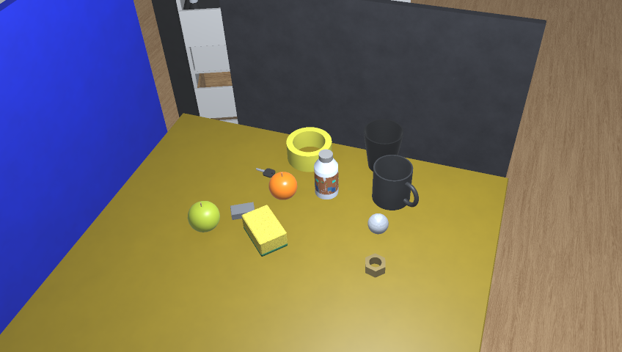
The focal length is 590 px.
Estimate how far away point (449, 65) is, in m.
1.527
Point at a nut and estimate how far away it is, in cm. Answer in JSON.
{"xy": [375, 260], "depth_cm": 116.1}
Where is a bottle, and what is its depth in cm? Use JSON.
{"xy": [326, 175], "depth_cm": 125.2}
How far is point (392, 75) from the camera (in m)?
1.608
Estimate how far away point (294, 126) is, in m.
1.857
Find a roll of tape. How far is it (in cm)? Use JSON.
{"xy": [304, 141], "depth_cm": 142.1}
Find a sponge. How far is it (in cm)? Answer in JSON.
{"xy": [265, 230], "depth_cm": 118.7}
